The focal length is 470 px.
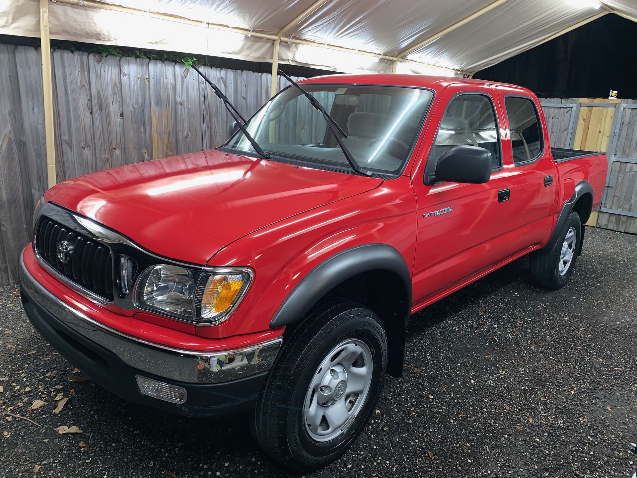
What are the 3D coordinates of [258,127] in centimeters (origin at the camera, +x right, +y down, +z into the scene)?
(-45, -84, 353)

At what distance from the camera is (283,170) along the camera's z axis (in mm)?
2785

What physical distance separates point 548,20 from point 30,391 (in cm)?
819

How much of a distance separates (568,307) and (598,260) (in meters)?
2.15

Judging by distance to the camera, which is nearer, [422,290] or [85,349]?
[85,349]

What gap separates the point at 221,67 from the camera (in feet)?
20.0

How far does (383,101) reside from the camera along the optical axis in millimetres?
3100

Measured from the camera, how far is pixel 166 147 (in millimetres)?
5121

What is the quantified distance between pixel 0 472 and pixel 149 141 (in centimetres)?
347

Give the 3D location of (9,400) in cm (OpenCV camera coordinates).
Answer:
(-187, 98, 281)

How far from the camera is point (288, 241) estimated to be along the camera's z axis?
202cm

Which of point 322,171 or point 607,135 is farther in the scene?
point 607,135

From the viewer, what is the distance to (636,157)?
7.59 meters

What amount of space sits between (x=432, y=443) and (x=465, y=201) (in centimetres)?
150

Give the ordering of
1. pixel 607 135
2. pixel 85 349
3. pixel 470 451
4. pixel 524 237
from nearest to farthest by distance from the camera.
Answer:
pixel 85 349 < pixel 470 451 < pixel 524 237 < pixel 607 135

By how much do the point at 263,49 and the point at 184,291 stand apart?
14.1 feet

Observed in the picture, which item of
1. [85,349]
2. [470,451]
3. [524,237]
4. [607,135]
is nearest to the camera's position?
[85,349]

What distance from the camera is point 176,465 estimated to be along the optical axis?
237cm

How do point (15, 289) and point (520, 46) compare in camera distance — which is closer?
point (15, 289)

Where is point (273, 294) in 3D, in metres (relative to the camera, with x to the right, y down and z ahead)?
(-0.19, 0.24, 1.96)

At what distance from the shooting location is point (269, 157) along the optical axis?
122 inches

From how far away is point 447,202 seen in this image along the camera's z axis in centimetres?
293

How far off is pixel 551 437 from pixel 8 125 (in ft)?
15.6
